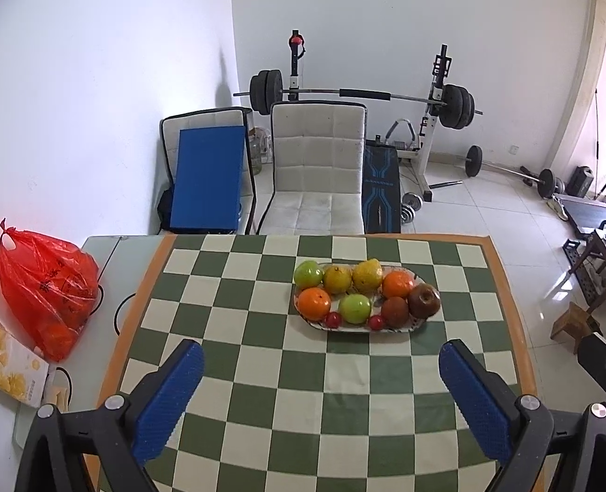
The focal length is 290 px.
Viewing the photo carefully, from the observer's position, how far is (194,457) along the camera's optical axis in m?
0.354

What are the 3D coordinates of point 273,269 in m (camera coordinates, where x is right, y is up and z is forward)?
(-0.065, -0.052, 0.621)

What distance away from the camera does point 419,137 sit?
6.633 ft

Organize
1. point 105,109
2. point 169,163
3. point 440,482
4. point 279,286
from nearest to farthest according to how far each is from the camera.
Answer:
point 440,482, point 279,286, point 105,109, point 169,163

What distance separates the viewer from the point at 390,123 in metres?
2.070

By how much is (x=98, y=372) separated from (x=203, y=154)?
895 mm

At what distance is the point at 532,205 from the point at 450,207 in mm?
948

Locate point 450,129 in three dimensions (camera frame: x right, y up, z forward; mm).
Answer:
(1240, 1011, 2060)

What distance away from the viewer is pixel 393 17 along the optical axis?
1488 mm

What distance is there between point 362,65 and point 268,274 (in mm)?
1914

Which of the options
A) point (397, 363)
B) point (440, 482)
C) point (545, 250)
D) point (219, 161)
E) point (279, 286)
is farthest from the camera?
point (545, 250)

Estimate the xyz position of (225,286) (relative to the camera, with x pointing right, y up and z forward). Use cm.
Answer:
(-16.7, -8.6, 59.3)

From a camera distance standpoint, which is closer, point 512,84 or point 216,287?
point 216,287

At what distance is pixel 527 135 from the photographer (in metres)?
1.901

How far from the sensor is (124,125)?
2.795 ft

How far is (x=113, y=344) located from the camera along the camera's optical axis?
1.631ft

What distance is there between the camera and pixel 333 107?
1051 millimetres

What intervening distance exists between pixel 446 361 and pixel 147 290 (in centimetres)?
64.6

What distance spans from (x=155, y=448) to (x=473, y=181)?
2.610 m

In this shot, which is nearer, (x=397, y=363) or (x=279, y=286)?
(x=397, y=363)

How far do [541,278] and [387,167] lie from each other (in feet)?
4.293

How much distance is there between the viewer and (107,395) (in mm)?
412

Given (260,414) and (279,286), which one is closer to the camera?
(260,414)
